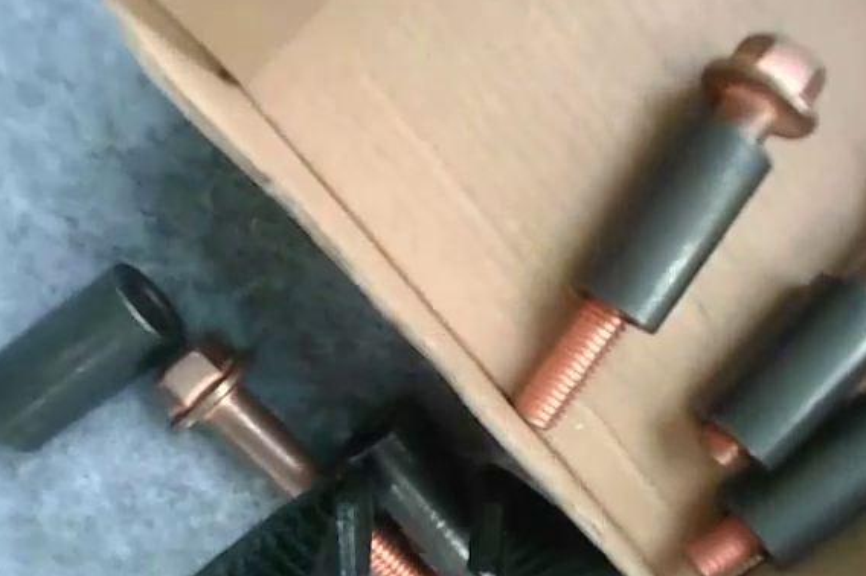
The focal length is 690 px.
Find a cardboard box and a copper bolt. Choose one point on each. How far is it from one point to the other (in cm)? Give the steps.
Cardboard box: pixel (455, 137), depth: about 12.2 cm
Copper bolt: pixel (721, 555), depth: about 13.3 cm
Difference across the image: about 9.3 cm
Depth difference = 13.3 - 12.2 = 1.1 cm
Total distance = sqrt(difference across the image^2 + depth difference^2) = sqrt(9.3^2 + 1.1^2) = 9.4 cm
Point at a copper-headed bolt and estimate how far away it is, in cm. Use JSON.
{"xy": [763, 90], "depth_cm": 10.8}
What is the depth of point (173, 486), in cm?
13.4
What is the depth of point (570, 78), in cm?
12.2
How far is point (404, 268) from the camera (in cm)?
12.5
